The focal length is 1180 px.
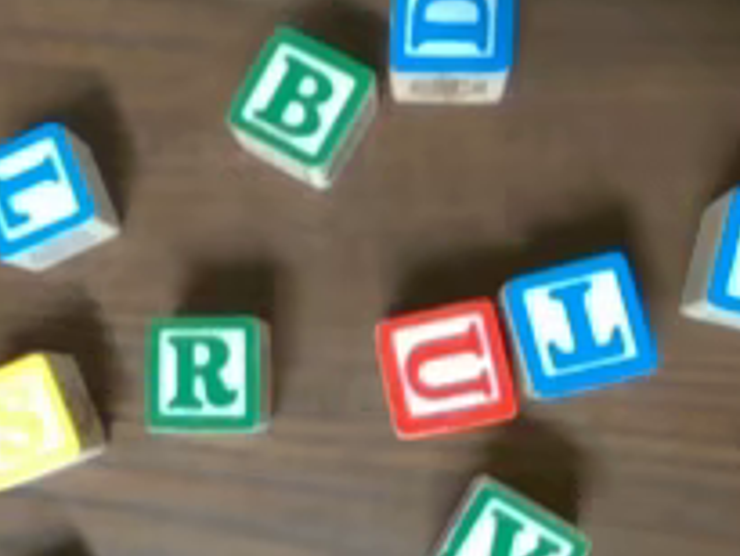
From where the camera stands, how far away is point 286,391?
0.333 metres

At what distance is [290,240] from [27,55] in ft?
0.326

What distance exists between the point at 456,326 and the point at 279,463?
0.222ft

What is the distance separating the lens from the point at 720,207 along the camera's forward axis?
12.31 inches

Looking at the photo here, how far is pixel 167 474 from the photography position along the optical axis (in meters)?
0.332

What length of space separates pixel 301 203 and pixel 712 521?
0.138 meters

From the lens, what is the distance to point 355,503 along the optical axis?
0.330 meters

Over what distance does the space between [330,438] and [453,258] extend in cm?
6.1

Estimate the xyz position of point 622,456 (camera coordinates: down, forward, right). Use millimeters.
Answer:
(48, 329, 65)

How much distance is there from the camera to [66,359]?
12.88 inches

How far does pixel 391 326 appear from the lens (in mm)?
304

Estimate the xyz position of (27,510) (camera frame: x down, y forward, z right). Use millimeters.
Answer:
(69, 332, -101)

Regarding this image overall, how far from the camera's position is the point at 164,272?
33.8cm

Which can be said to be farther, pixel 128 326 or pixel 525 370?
pixel 128 326

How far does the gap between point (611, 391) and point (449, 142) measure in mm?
81

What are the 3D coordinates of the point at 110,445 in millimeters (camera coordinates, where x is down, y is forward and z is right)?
(49, 334, -76)

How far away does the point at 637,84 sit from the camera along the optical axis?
339 millimetres

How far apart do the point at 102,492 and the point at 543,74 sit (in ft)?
0.563

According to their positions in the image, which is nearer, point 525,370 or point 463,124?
point 525,370

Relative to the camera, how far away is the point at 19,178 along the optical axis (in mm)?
312
